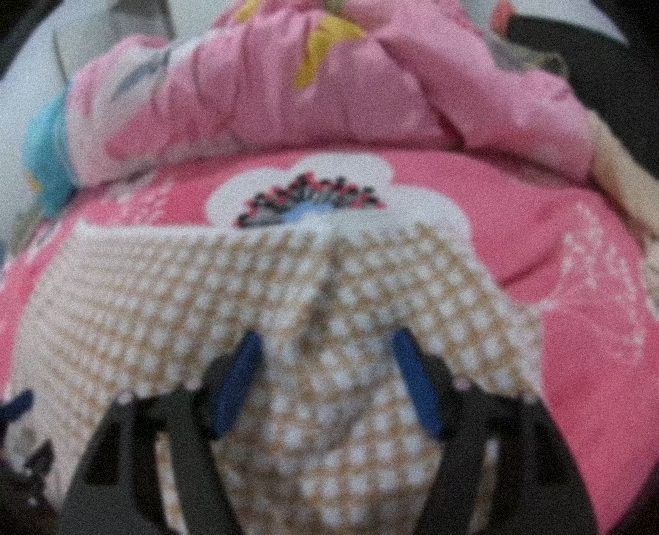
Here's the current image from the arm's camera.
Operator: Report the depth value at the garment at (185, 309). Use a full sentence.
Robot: Seen from the camera, the garment at (185, 309) lies at a depth of 12.0 centimeters.
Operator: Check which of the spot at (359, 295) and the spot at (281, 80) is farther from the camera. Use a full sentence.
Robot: In this photo, of the spot at (359, 295) and the spot at (281, 80), the more distant one is the spot at (281, 80).
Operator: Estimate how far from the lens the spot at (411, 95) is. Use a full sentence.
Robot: Looking through the camera, the spot at (411, 95) is about 21.5 centimeters away.
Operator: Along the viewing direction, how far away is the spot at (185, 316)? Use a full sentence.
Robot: The camera is separated from the spot at (185, 316) by 11.8 centimeters.
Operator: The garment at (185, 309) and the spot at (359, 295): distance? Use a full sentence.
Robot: In the real scene, the garment at (185, 309) and the spot at (359, 295) are separated by 9.3 centimeters, point to point.
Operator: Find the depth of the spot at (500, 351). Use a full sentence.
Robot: In this image, the depth of the spot at (500, 351) is roughly 9.8 centimeters.
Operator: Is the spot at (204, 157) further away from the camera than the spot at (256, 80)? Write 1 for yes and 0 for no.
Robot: 1
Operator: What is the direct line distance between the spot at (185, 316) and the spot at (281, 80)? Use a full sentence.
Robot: The spot at (281, 80) lies at a distance from the spot at (185, 316) of about 25.1 centimeters.
